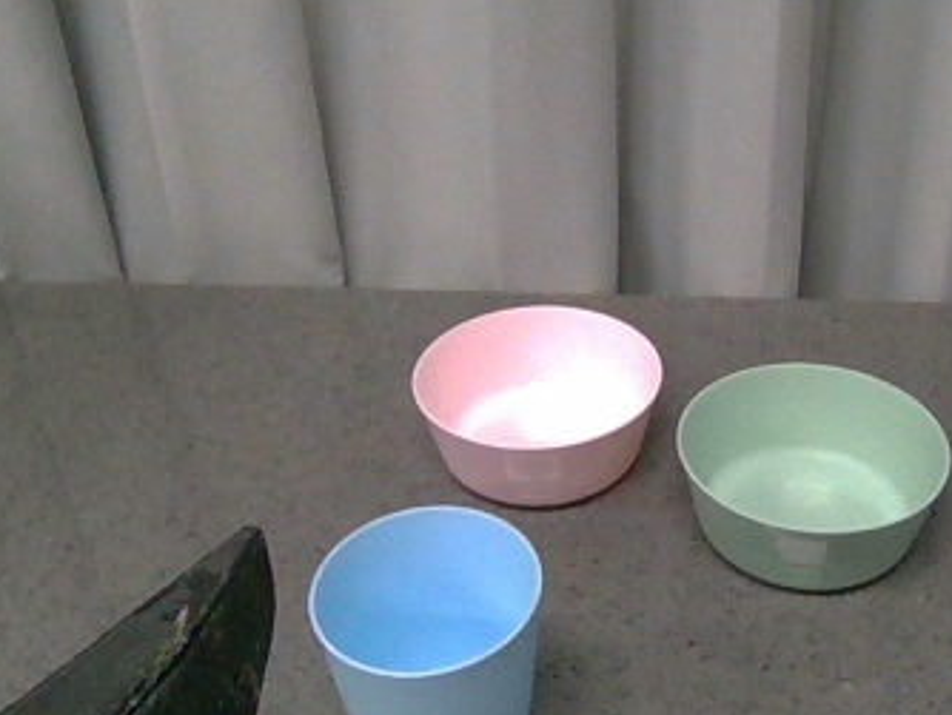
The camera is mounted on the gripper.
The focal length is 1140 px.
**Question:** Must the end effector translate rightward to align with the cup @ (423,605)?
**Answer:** No.

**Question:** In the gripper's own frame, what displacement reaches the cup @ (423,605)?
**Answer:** Left by 8.2cm, down by 23.4cm and forward by 22.9cm.

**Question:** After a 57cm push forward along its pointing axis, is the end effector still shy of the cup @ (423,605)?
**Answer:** No.

